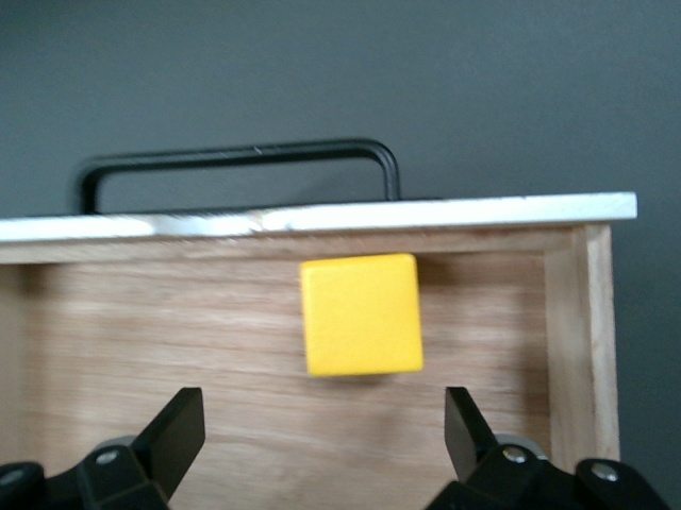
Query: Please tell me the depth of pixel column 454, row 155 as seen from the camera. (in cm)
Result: 31.3 cm
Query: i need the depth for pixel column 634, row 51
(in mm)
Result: 296 mm
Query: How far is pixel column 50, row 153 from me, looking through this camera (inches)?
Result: 13.7 in
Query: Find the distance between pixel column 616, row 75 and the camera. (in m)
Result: 0.298 m
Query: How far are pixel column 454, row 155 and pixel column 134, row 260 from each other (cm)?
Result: 23.3 cm
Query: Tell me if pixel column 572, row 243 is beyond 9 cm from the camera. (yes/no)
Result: Yes
